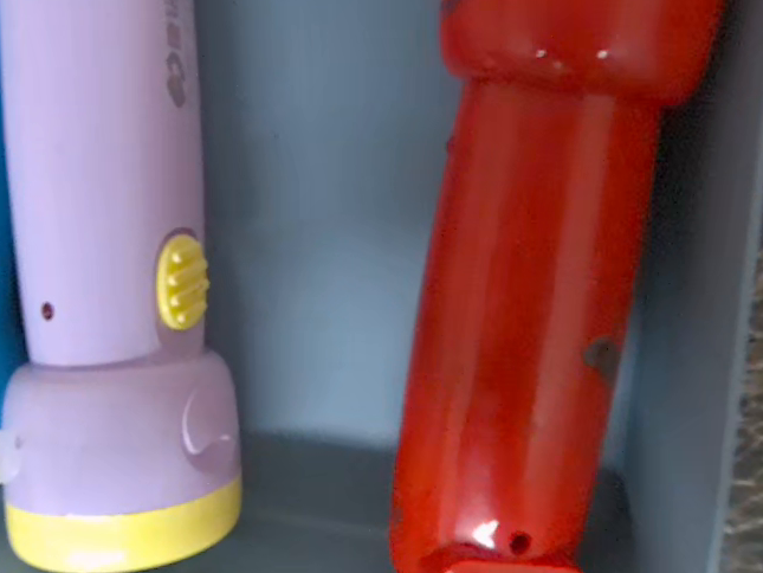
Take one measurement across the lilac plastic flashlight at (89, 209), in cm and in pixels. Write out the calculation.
Real span ≈ 3.5 cm
Edges: (12, 214), (201, 202)
Span in pixels = sqrt((201 - 12)^2 + (214 - 202)^2) = 189 px
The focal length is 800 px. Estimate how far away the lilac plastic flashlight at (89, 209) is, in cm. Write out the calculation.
Depth = focal length * real span / span in pixels = 800 * 3.5 / 189 = 14.8 cm
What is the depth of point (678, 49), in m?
0.122
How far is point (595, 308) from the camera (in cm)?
13.0
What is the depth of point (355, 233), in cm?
17.1
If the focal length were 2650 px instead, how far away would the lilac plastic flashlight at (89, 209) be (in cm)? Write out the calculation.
Depth = focal length * real span / span in pixels = 2650 * 3.5 / 189 = 49.1 cm
